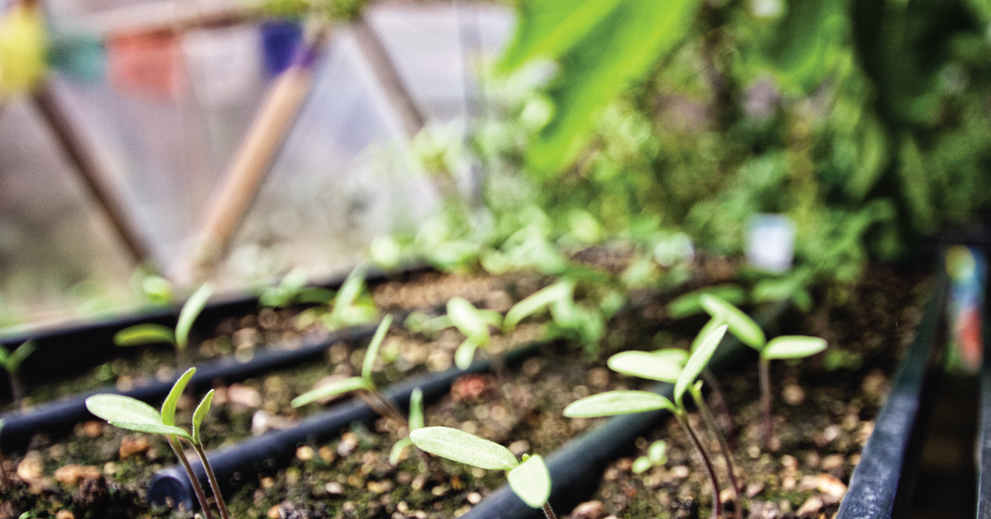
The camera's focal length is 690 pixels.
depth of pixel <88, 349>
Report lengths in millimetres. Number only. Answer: 382
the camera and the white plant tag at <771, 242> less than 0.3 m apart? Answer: no
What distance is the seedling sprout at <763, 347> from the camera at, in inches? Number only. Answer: 9.4
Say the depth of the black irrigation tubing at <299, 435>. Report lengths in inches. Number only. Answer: 10.2
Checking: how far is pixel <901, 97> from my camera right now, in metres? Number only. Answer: 0.388
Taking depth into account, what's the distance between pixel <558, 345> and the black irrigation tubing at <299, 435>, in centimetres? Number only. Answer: 17.8
